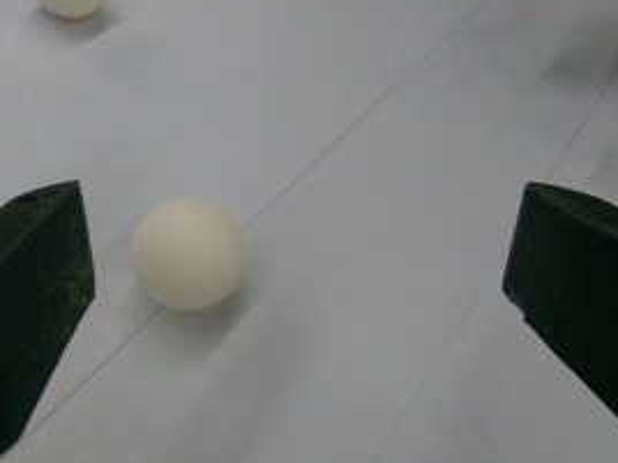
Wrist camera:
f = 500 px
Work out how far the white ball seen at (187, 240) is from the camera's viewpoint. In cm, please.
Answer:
about 16.0 centimetres
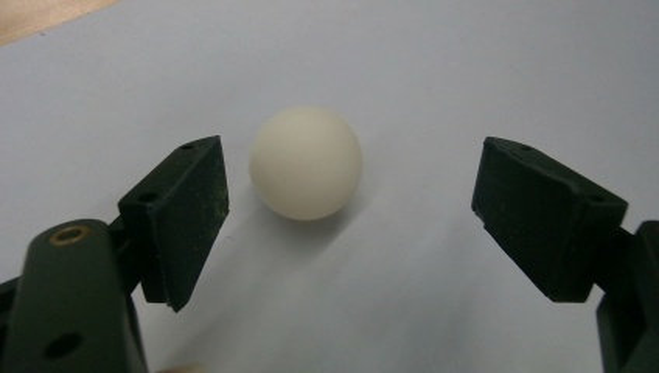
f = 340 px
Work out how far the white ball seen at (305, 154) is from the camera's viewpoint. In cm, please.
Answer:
about 10.5 centimetres
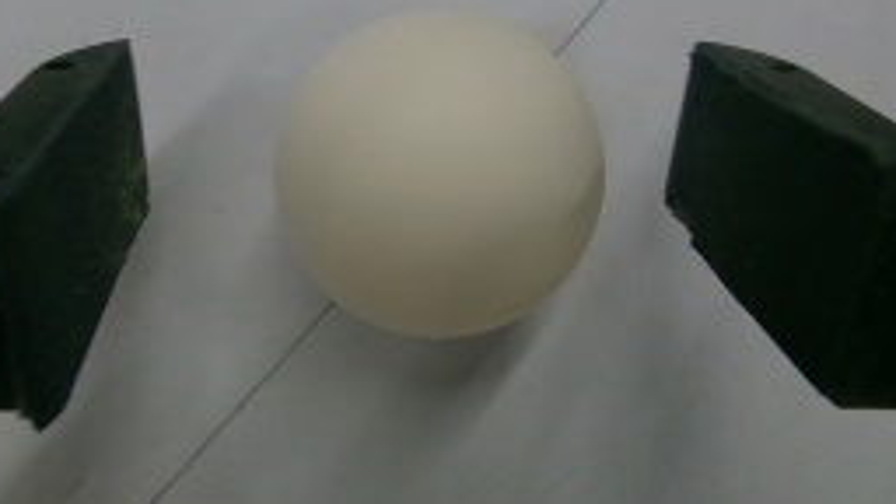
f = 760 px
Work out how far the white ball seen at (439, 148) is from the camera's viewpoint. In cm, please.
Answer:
about 7.7 centimetres
